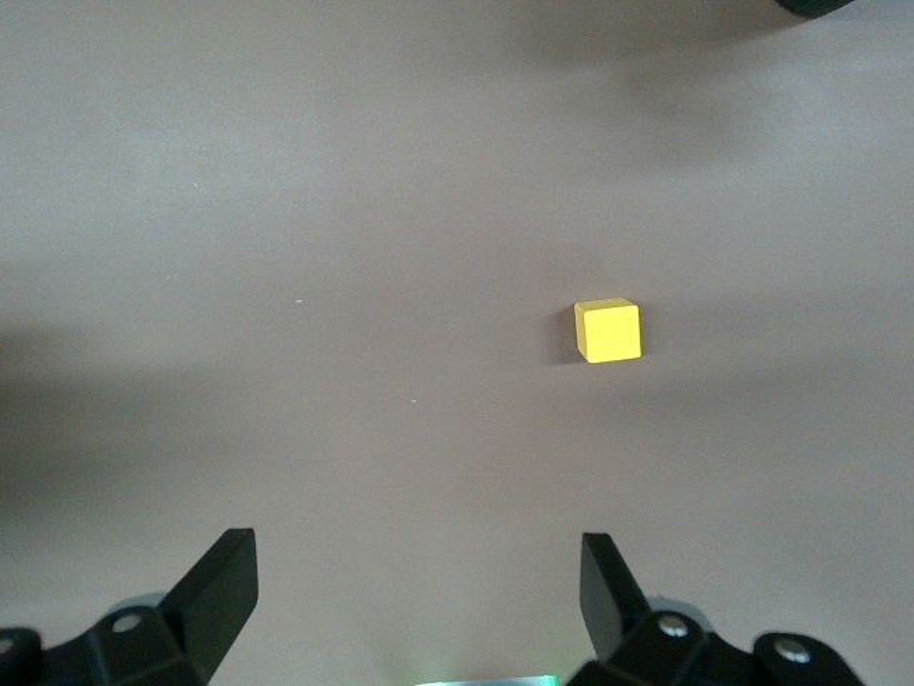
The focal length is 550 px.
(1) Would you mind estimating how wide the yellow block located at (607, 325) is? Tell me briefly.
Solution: I'd put it at 5.4 cm.
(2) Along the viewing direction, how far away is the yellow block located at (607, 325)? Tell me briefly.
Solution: It's roughly 49.7 cm from the lens.
